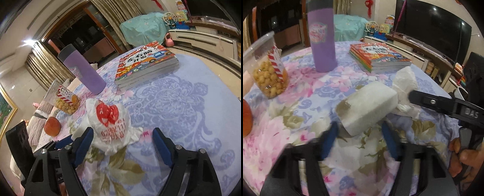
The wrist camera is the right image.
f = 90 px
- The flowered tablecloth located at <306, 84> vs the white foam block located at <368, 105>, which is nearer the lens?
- The white foam block.
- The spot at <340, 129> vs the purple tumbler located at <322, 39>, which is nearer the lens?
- The spot at <340, 129>.
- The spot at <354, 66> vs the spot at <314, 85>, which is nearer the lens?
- The spot at <314, 85>.
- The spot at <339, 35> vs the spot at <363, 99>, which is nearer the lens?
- The spot at <363, 99>.
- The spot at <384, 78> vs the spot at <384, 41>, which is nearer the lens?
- The spot at <384, 78>.
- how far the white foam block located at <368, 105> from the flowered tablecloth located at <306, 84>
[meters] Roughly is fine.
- Roughly 0.16 metres.
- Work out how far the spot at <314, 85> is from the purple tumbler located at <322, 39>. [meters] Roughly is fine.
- Roughly 0.11 metres.
